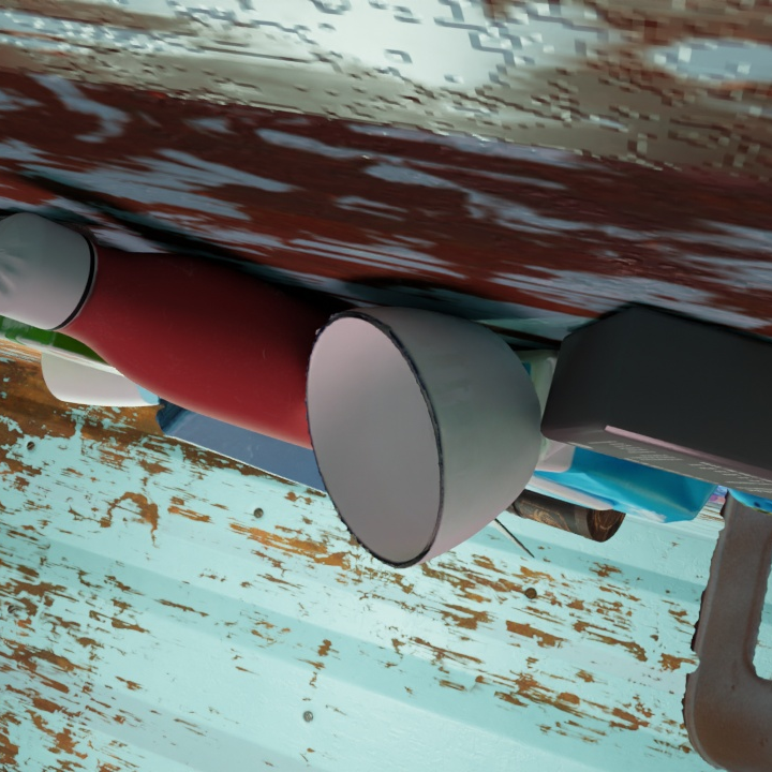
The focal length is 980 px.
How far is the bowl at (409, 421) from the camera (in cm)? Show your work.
Edges: (407, 308), (407, 567)
Real span ≈ 11.6 cm
Span in the image = 567 - 308 = 259 px
Depth = focal length * real span / span in the image = 980 * 11.6 / 259 = 43.9 cm
